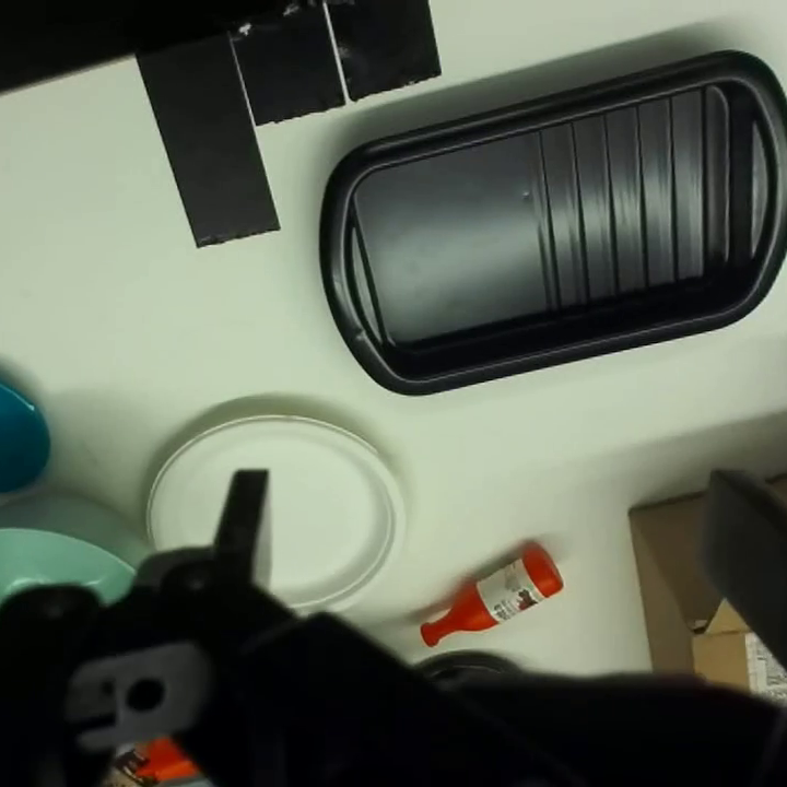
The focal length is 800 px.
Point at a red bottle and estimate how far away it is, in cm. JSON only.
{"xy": [503, 594], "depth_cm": 56.3}
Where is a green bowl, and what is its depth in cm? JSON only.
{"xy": [66, 526], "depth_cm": 47.1}
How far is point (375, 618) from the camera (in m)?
0.61
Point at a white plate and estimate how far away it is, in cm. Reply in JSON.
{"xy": [332, 544], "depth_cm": 56.8}
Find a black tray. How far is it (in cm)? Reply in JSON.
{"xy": [556, 231], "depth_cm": 45.6}
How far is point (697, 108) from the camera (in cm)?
42.4
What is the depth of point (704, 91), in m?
0.42
